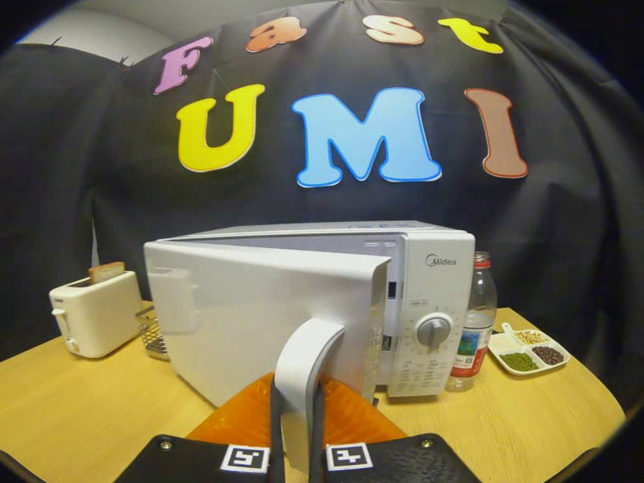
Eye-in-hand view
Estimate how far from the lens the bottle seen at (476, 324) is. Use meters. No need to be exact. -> 0.27 meters.
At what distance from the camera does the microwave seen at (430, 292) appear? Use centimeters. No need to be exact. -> 25 centimeters.
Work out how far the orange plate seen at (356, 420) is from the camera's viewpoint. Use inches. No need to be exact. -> 3 inches.
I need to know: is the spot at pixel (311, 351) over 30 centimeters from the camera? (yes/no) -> No.
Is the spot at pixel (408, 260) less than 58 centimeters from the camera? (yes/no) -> Yes.
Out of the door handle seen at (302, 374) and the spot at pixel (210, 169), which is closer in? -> The door handle seen at (302, 374).
